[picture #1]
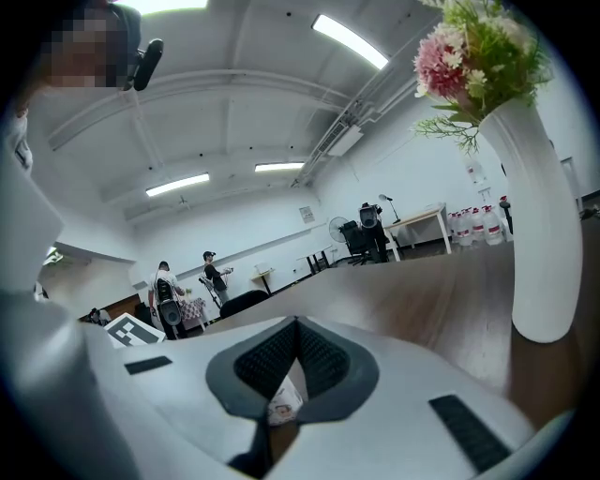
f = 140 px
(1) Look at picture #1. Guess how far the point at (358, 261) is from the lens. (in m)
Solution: 3.1 m, roughly.
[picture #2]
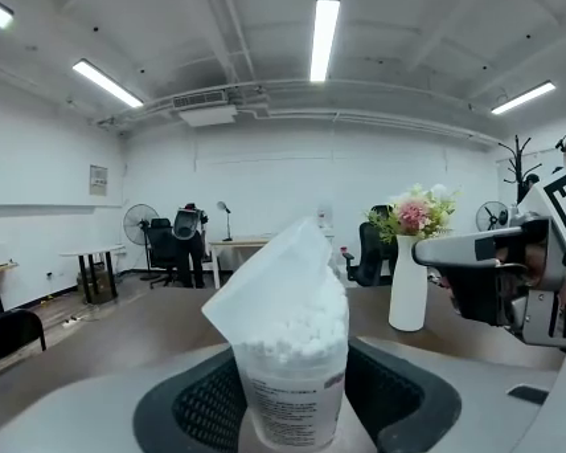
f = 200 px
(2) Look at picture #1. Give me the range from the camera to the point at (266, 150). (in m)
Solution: 2.8 m from the camera.
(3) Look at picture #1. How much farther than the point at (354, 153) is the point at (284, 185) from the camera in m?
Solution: About 1.2 m further away.
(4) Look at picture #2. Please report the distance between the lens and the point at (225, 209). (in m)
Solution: 2.6 m from the camera.
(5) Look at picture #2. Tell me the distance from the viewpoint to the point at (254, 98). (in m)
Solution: Depth: 2.8 m.
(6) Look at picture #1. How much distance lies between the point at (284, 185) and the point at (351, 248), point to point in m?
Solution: It's about 2.7 m.
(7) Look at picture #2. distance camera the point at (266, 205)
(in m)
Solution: It's 3.3 m away.
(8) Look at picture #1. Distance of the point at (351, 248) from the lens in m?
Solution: Estimated at 3.1 m.
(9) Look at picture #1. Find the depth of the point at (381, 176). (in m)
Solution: It's 2.6 m away.
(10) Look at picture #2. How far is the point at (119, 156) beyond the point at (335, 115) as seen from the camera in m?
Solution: The gap is 0.4 m.
